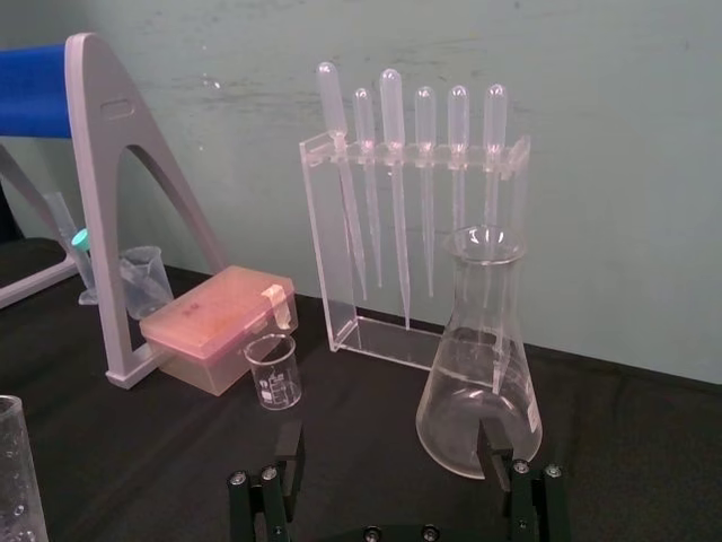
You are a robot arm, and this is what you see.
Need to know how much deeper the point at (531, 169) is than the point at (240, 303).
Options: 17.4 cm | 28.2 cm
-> 17.4 cm
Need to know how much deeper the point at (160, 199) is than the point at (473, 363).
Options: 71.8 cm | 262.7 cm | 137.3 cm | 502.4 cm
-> 71.8 cm
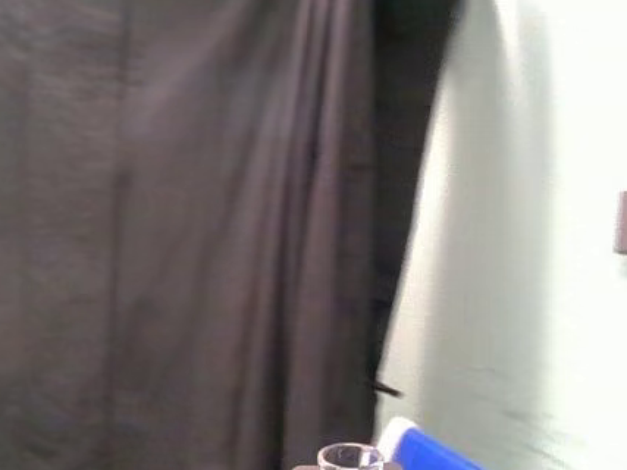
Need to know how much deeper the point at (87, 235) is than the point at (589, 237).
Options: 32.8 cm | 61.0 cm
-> 32.8 cm
